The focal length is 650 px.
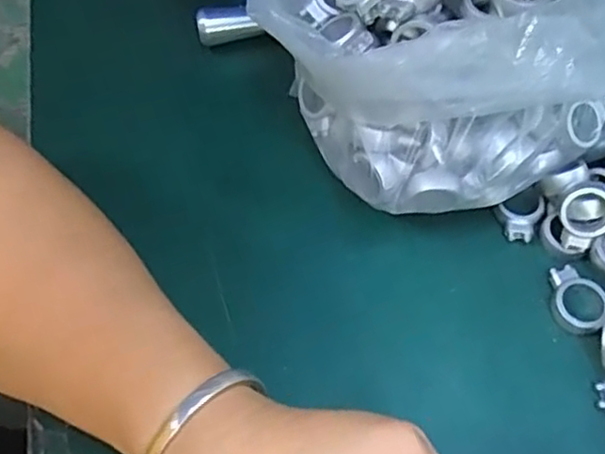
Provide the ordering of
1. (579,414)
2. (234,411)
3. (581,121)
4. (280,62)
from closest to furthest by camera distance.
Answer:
(234,411), (579,414), (581,121), (280,62)

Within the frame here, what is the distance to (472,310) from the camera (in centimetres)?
31.8

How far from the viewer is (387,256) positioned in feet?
1.100

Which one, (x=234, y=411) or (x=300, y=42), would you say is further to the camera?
(x=300, y=42)

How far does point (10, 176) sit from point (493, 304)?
0.744 feet

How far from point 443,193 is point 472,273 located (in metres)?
0.052

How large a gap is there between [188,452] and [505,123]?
192 millimetres

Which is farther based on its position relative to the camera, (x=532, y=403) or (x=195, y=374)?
(x=532, y=403)

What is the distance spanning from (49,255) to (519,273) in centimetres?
21.6

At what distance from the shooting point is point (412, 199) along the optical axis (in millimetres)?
305

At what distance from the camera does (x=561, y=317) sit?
305mm

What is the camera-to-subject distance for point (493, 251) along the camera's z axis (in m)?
0.331

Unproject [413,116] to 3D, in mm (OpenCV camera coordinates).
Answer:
(48, -48, 278)

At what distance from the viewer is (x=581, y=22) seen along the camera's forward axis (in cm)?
24.4

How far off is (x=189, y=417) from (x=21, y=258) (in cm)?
9.2

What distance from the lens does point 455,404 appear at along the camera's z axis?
0.965 feet

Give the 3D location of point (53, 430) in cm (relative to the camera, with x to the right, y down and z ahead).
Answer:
(-10.8, 8.9, 29.6)

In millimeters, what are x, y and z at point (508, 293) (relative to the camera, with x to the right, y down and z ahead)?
(103, 33, 320)

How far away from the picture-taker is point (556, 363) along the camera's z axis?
0.299 metres

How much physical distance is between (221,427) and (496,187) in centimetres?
17.3

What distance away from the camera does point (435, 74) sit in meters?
0.263

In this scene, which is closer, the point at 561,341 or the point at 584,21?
the point at 584,21

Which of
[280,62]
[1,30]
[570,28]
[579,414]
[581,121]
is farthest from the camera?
[1,30]
